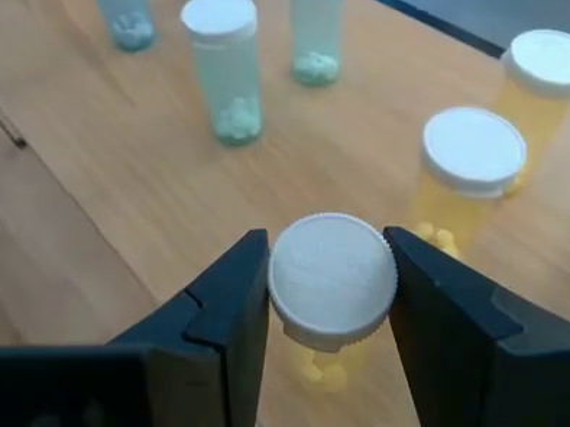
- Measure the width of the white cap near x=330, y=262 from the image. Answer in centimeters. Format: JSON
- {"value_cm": 2.5}
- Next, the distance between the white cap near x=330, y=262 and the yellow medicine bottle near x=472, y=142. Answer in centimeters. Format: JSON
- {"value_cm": 5.8}
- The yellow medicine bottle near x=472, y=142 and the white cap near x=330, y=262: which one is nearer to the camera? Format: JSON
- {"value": "white cap"}
